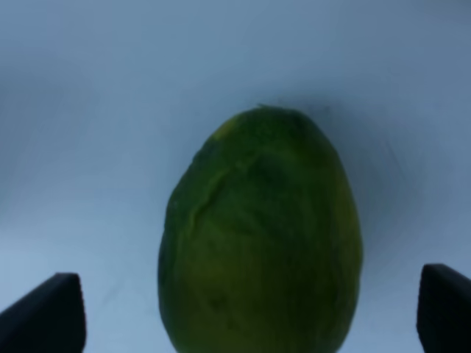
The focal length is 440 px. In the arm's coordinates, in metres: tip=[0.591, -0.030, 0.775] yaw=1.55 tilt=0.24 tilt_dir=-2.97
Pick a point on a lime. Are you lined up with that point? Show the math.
Lime: pixel (260, 236)
Going straight down, the gripper lands at: (251, 293)
Gap right in the image ≈ 0.003 m
Gap up in the image ≈ 0.016 m
Image right, in the arm's axes = (cos(yaw), sin(yaw)) = (cos(1.55), sin(1.55)) = (0.021, 1.000)
Image up, in the arm's axes = (-sin(yaw), cos(yaw)) = (-1.000, 0.021)
Move = gap right · image right + gap up · image up = 0.003 · (0.021, 1.000) + 0.016 · (-1.000, 0.021) = (-0.016, 0.003) m
Target = tip + move = (0.591, -0.030) + (-0.016, 0.003) = (0.575, -0.027) m
Distance to move = √((-0.016)² + 0.003²) = 0.016 m
Lined up (within 0.02 m)? 0.016 < 0.02, so yes
